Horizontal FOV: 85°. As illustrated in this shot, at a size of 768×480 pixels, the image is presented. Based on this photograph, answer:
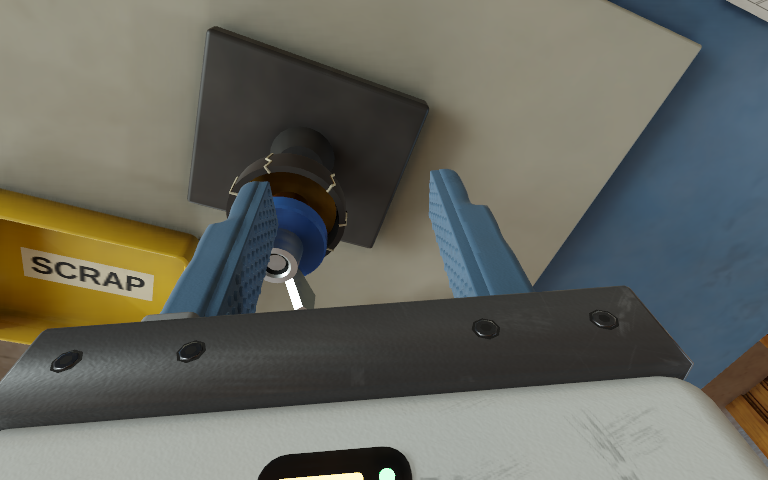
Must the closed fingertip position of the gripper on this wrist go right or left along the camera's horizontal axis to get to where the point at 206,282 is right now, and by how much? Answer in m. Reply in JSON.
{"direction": "left", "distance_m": 0.033}

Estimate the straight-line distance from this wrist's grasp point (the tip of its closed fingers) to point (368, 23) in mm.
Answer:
131

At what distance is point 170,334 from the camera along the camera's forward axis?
7.4 centimetres

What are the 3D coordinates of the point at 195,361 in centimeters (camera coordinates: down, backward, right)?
(2.0, -6.9, -3.1)

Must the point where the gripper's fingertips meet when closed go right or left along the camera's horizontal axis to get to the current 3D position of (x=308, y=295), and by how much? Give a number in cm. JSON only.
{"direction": "left", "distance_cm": 2.0}

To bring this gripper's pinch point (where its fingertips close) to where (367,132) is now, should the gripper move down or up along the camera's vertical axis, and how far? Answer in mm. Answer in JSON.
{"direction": "up", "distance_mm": 49}

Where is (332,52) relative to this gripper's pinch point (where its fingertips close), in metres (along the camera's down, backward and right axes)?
(-0.094, -0.083, -0.018)

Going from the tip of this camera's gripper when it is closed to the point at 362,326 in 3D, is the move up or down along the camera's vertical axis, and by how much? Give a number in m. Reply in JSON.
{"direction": "down", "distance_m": 0.032}

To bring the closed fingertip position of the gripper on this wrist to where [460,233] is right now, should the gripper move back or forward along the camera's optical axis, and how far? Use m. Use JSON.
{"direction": "back", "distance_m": 0.042}

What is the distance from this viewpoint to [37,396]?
0.212 feet

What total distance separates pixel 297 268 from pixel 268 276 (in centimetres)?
1.3

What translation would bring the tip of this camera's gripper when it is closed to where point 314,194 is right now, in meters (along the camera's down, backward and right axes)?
(-0.006, -0.039, -0.021)

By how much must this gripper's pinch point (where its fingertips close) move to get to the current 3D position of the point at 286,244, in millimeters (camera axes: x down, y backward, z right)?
(18, -6, -27)

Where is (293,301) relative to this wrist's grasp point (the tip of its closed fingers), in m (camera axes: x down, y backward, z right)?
(0.042, -0.009, -0.025)

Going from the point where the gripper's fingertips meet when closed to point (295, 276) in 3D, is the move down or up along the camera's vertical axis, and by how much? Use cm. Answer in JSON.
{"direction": "down", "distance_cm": 3.2}

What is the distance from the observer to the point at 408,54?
248 mm

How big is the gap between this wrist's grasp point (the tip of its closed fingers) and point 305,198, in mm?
48

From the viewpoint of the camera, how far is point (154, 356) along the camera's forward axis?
0.230 feet

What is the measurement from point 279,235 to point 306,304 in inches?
1.20
